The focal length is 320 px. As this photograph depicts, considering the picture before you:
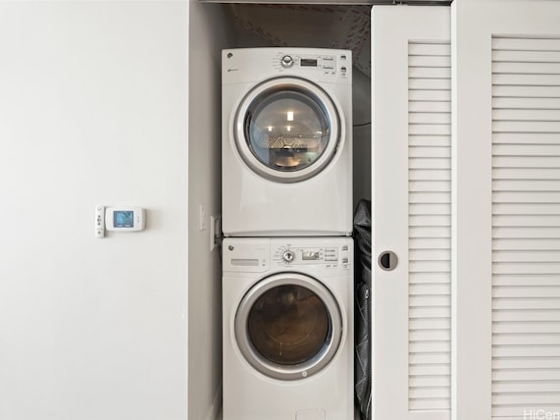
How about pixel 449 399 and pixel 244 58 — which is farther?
pixel 244 58

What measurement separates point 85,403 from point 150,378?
0.27m

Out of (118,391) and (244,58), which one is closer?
(118,391)

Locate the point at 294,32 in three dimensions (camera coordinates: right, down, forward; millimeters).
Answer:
(96, -1136, 2035)

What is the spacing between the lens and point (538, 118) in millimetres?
1220

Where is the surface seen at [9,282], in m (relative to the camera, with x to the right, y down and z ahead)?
(-1.05, 0.28, 1.27)

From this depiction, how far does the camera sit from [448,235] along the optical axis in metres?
1.26

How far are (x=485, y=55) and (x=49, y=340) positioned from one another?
2023 millimetres

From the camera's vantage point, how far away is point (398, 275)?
4.09ft

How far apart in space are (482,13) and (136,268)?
5.46 ft

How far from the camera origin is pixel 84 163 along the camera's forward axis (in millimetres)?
1250

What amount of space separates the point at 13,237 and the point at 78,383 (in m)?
0.62

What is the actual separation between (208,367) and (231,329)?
238mm

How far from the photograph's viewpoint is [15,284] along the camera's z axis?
4.18 ft

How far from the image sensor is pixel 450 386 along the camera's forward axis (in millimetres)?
1253

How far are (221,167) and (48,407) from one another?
1.25 meters

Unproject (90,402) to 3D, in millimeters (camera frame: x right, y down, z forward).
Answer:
(-735, 750, 1262)

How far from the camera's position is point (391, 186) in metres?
1.24

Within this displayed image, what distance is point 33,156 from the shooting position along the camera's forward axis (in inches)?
49.6

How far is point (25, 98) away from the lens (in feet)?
4.13

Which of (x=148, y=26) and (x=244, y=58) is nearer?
(x=148, y=26)
